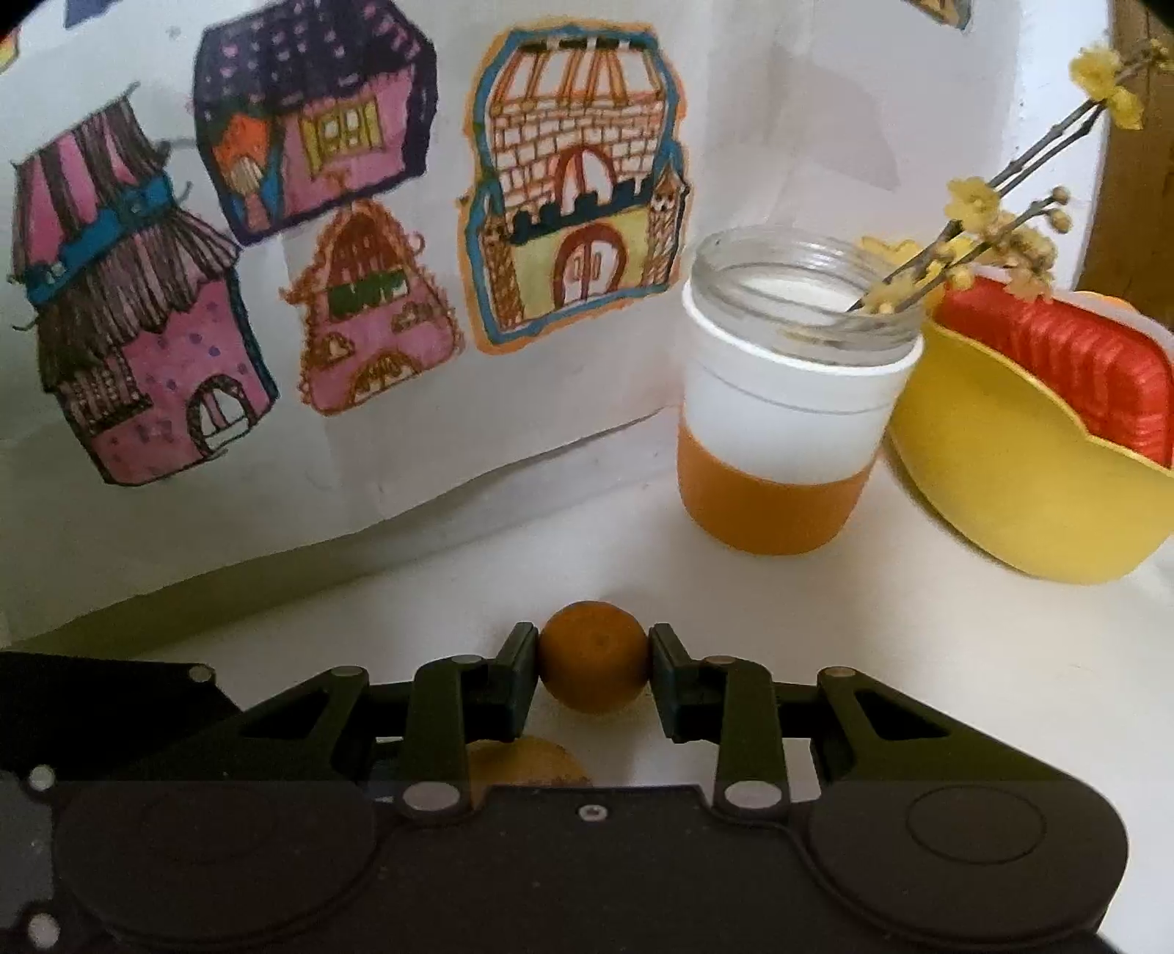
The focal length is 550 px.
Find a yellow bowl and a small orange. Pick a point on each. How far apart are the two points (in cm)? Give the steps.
Yellow bowl: pixel (1057, 501), depth ≈ 14.3 cm
Small orange: pixel (593, 647), depth ≈ 13.3 cm
Offset across the image ≈ 17.0 cm
Depth offset = 14.3 − 13.3 = 1.0 cm
Straight-line distance = √(offset across the image² + depth offset²) = √(17.0² + 1.0²) = 17.0 cm
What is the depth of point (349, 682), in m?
0.085
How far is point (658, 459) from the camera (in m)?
0.241
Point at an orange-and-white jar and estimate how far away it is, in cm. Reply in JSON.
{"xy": [792, 382], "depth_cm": 15.0}
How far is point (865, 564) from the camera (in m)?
0.204
